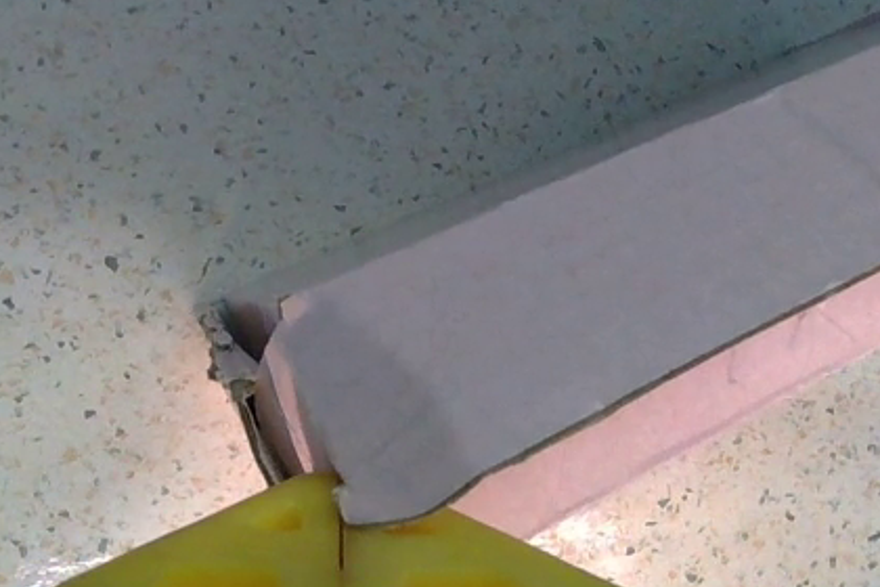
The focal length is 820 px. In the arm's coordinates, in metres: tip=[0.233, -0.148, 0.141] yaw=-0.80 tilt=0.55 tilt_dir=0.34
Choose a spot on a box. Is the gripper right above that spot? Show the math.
Box: pixel (524, 344)
Where the gripper would land: (226, 367)
Offset right in the image ≈ 0.018 m
Offset up in the image ≈ 0.021 m
Image right, in the arm's axes = (cos(yaw), sin(yaw)) = (cos(-0.80), sin(-0.80)) = (0.697, -0.717)
Image up, in the arm's axes = (-sin(yaw), cos(yaw)) = (0.717, 0.697)
Move = offset right × image right + offset up × image up = 0.018 × (0.697, -0.717) + 0.021 × (0.717, 0.697) = (0.028, 0.002) m
Goal = tip + move = (0.233, -0.148) + (0.028, 0.002) = (0.261, -0.146) m
Length of the move = √(0.028² + 0.002²) = 0.028 m
Lined up (within 0.02 m)? 0.028 ≥ 0.02, so no
